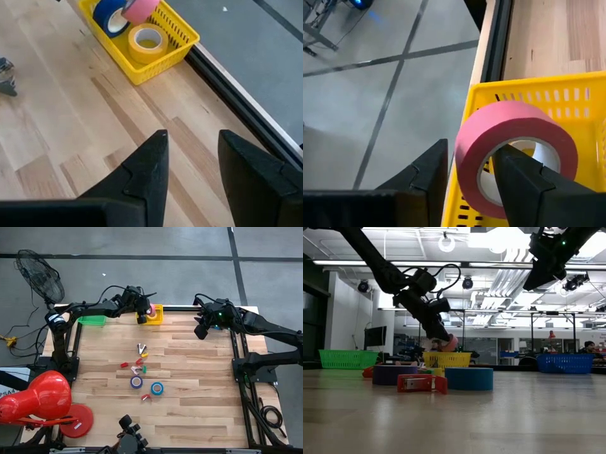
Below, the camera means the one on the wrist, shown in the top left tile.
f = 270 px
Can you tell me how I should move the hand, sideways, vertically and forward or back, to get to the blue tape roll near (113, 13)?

left: 9.5 cm, up: 2.8 cm and forward: 30.8 cm

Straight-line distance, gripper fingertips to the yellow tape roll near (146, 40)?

32.9 cm

